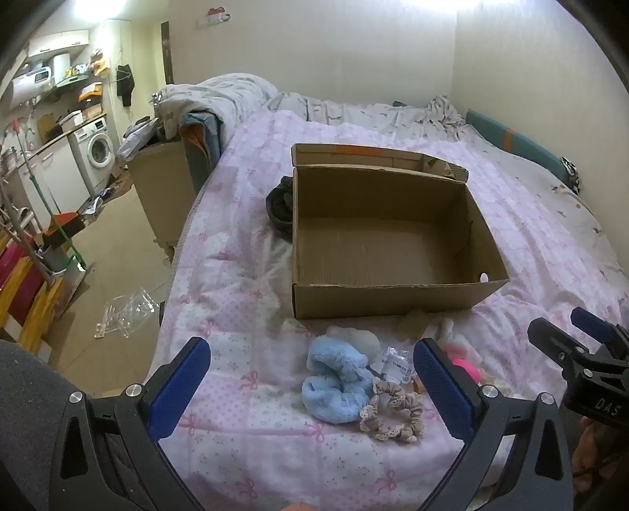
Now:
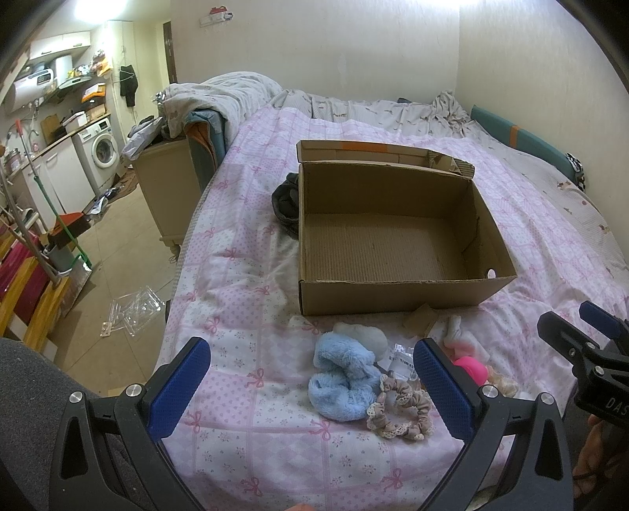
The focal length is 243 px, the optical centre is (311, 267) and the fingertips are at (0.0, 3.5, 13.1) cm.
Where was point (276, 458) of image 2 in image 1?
[271, 461]
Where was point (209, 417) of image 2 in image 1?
[204, 420]
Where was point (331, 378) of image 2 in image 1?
[324, 381]
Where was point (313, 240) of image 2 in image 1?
[307, 244]
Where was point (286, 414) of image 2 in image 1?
[280, 417]
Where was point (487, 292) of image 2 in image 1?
[480, 295]
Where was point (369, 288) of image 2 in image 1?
[362, 292]
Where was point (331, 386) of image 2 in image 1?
[324, 388]
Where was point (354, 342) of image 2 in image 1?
[346, 346]
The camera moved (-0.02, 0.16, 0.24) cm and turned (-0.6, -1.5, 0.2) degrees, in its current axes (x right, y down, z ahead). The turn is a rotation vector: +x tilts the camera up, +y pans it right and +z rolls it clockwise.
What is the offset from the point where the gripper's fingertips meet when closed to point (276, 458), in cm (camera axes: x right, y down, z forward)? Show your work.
Same point in image 1: (271, 461)
Lens distortion: too large to triangulate
Depth by eye ≈ 16.7 cm
Right of the camera ≈ -3.2 cm
Down from the camera ≈ 17.3 cm
From the fingertips = (right, down, depth) − fingertips = (-3.2, 17.3, 16.7) − (0.0, 3.5, 13.1) = (-3.2, 13.8, 3.6) cm
Between the fingers? no
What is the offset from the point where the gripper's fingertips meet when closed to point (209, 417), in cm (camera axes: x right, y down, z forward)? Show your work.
Same point in image 1: (204, 420)
Lens distortion: too large to triangulate
Depth by eye ≈ 19.2 cm
Right of the camera ≈ -10.2 cm
Down from the camera ≈ 14.9 cm
From the fingertips = (right, down, depth) − fingertips = (-10.2, 14.9, 19.2) − (0.0, 3.5, 13.1) = (-10.2, 11.4, 6.1) cm
Between the fingers? no
